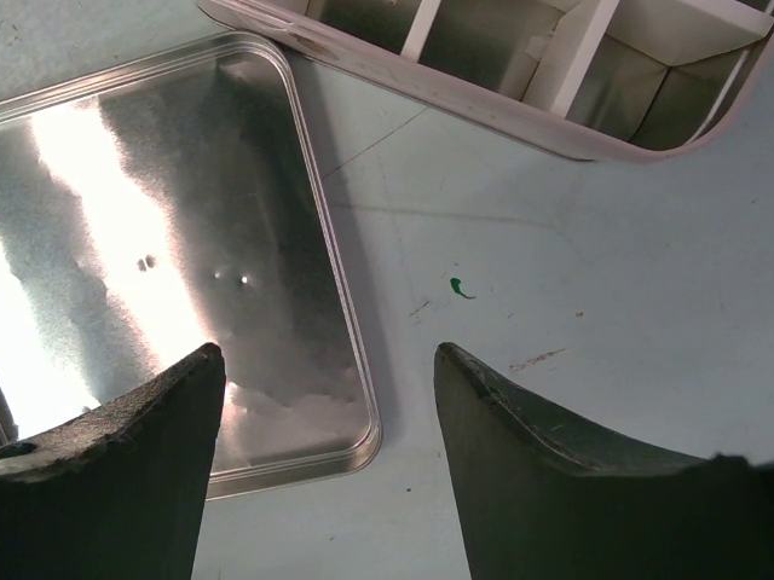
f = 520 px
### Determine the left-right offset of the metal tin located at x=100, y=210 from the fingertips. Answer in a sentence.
The lateral move that lines the hand up with the metal tin located at x=100, y=210 is 95 millimeters left.

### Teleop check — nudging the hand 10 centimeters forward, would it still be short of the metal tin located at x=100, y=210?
no

